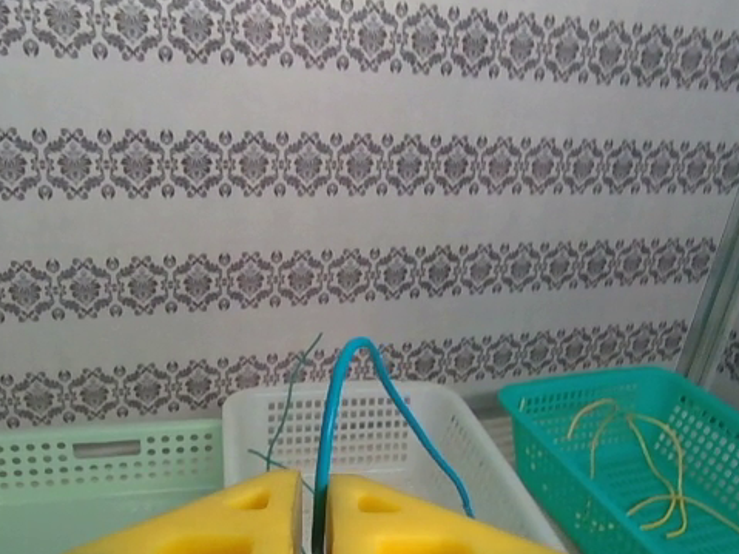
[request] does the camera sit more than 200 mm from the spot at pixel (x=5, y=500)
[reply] Yes.
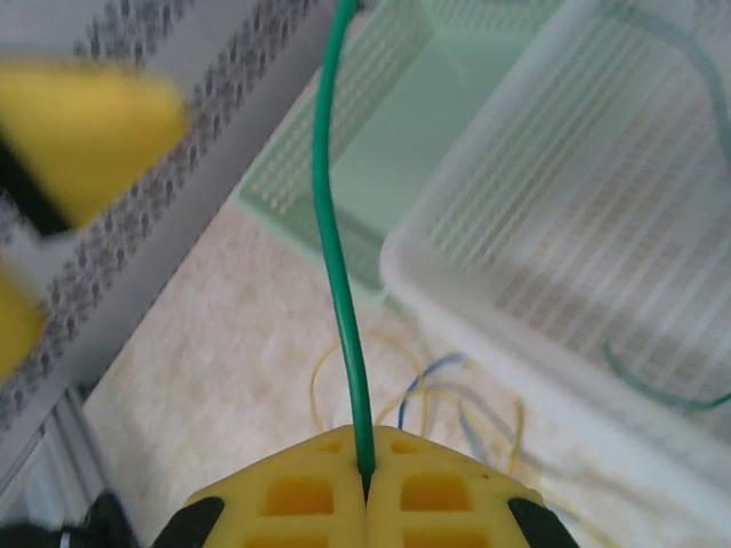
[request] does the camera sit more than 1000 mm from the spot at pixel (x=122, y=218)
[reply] No.
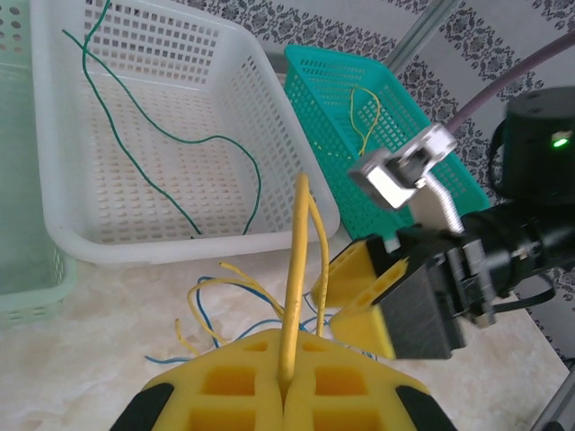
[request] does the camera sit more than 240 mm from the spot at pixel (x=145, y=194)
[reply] Yes.
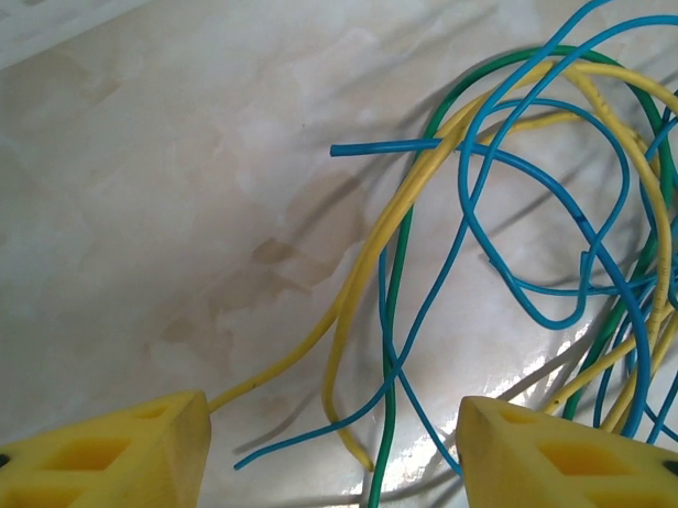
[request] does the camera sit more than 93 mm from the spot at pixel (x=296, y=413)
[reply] Yes.
